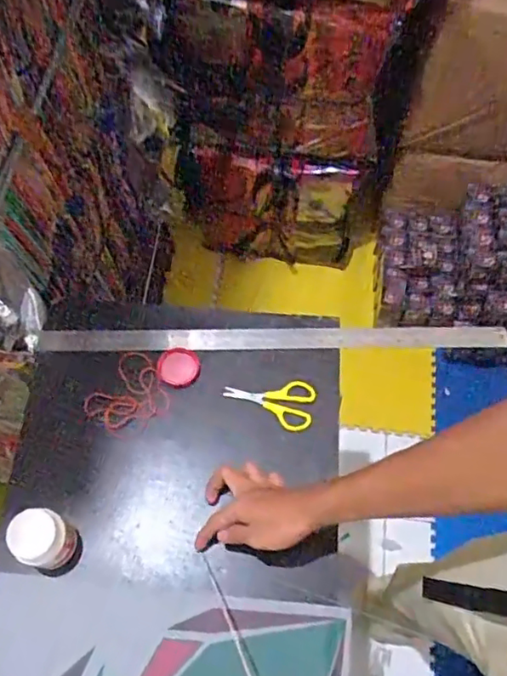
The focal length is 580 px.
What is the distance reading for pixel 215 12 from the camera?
107.3cm

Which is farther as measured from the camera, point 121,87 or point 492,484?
point 121,87

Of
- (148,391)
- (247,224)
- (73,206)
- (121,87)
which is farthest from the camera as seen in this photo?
(247,224)

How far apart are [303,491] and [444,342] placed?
327mm

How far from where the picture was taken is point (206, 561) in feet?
2.137

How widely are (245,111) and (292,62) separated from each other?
0.522 ft

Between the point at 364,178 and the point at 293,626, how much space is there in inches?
43.29

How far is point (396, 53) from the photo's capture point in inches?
44.71

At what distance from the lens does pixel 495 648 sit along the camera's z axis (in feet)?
1.701

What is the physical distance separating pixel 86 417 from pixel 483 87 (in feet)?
3.494

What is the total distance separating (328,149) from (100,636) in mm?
1130

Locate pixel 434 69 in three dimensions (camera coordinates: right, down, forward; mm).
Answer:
(364, -541, 1209)

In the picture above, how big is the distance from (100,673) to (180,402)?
0.318 meters

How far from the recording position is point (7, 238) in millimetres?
748

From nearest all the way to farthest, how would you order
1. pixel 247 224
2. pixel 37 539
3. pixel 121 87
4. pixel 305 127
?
1. pixel 37 539
2. pixel 121 87
3. pixel 305 127
4. pixel 247 224

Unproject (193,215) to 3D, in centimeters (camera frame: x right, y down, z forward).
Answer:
(-16.1, -32.6, 155.6)

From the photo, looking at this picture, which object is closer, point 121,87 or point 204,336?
point 204,336

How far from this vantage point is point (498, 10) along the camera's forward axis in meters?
1.105

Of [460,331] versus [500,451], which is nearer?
[500,451]

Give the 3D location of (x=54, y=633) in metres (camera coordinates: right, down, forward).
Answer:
(-0.218, 0.324, 0.610)

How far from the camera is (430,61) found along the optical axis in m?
1.173

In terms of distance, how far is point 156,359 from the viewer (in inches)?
29.88

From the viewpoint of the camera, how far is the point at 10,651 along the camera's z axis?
59.7 centimetres
